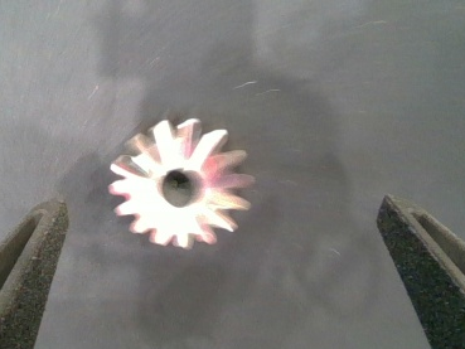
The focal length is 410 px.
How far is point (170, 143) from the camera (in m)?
0.141
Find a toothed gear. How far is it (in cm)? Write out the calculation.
Location: (178, 183)
Endpoints: (181, 124), (181, 246)
Span in the image = 246 - 124 = 122 px
True span ≈ 4.6 cm
Depth = focal length × true span / span in the image = 410 × 4.6 / 122 = 15.5 cm
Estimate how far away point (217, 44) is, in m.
0.155
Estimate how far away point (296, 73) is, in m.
0.158
